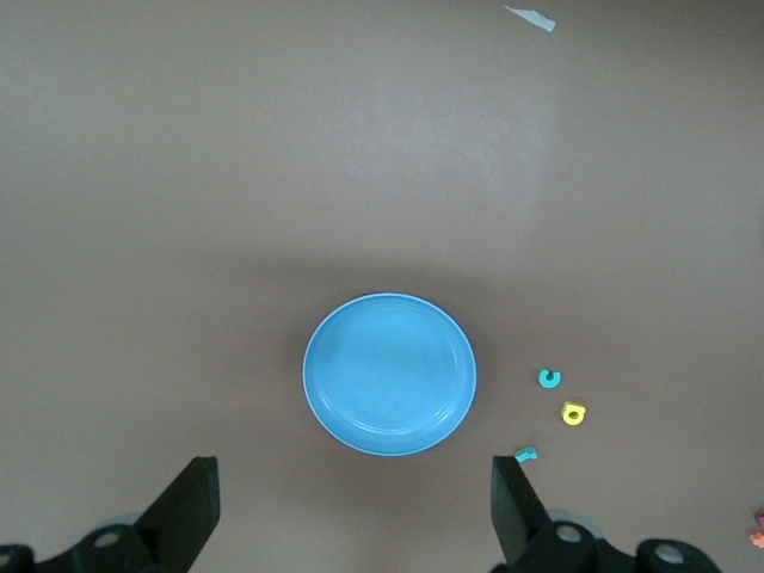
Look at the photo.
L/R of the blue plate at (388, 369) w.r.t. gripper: right
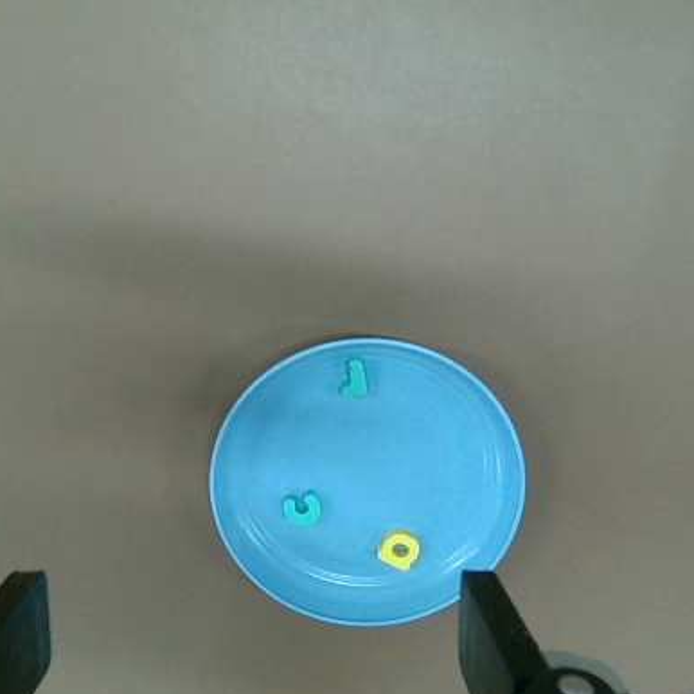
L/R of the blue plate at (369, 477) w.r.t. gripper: right
